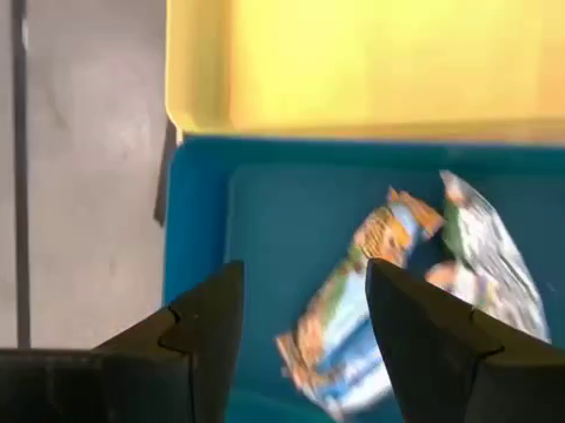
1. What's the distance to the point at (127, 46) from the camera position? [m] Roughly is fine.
Its depth is about 0.31 m.
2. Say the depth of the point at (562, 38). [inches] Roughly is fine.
I'd say 9 in.
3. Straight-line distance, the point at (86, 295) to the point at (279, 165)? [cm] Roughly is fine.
Approximately 21 cm.
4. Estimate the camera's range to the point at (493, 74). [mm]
About 225 mm.
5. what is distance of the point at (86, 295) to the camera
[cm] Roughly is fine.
Approximately 32 cm.
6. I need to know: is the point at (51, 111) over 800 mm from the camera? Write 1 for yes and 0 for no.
0
